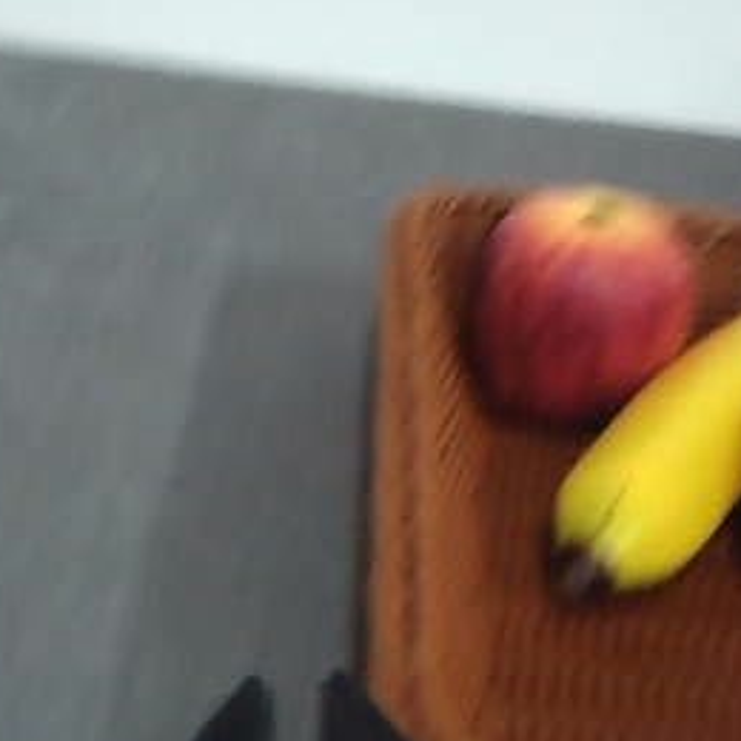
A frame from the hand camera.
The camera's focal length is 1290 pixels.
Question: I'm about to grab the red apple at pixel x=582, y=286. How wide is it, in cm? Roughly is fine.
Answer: around 7cm

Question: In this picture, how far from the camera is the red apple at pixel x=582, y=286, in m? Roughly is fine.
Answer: around 0.38m

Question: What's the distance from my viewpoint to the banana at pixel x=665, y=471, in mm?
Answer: around 345mm

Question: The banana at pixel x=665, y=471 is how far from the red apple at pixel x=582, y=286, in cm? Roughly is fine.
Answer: around 7cm

